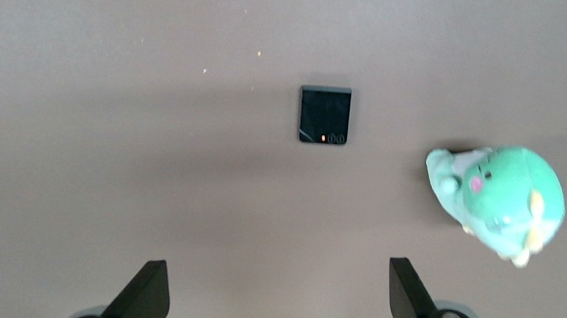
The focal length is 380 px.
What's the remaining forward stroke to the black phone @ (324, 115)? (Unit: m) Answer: 0.389 m
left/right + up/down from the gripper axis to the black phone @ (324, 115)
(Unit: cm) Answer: 4.4 cm right; 3.5 cm up
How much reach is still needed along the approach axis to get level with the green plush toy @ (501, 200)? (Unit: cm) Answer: 23.4 cm
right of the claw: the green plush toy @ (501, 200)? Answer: yes
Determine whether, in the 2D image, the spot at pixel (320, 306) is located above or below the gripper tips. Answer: below
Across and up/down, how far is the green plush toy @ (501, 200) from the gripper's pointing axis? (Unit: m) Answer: 0.226 m right; 0.046 m down
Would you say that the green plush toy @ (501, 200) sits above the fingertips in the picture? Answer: yes
